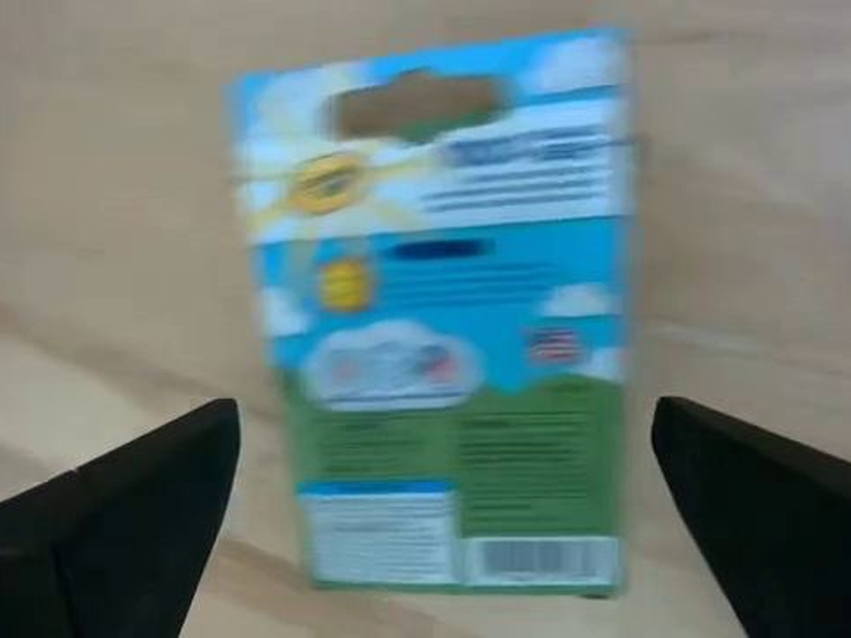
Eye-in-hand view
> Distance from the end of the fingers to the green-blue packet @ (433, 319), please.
Approx. 19 millimeters
